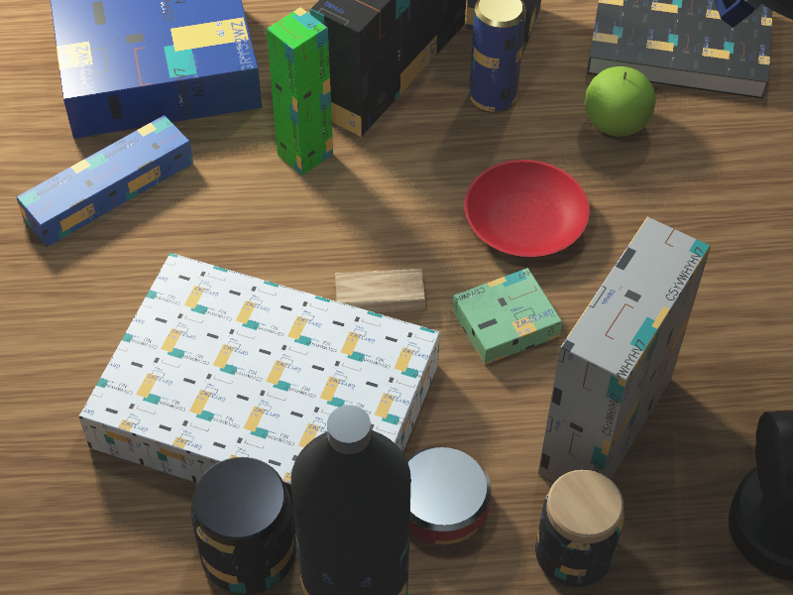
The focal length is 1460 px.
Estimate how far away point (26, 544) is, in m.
1.288
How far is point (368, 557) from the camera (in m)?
1.077
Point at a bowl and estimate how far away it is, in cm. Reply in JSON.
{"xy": [526, 207], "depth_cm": 151.1}
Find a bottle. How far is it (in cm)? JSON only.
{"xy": [352, 510], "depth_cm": 103.2}
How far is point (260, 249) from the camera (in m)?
1.482
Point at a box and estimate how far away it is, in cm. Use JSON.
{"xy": [622, 352], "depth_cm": 116.1}
